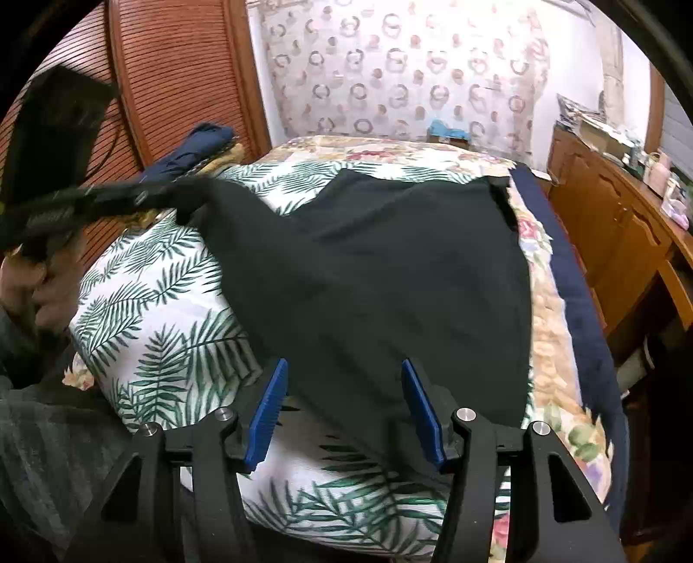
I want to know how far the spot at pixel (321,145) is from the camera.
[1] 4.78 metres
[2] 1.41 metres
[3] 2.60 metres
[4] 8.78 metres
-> 2
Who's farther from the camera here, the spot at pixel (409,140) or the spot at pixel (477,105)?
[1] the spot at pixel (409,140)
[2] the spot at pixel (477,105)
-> 1
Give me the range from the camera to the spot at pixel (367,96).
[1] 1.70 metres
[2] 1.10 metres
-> 1
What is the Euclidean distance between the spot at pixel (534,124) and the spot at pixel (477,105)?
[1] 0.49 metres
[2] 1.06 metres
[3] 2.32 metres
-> 1
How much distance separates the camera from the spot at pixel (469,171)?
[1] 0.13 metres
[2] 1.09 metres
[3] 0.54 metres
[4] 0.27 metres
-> 2
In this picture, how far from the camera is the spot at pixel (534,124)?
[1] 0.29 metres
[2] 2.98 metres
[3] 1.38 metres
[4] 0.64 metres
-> 3
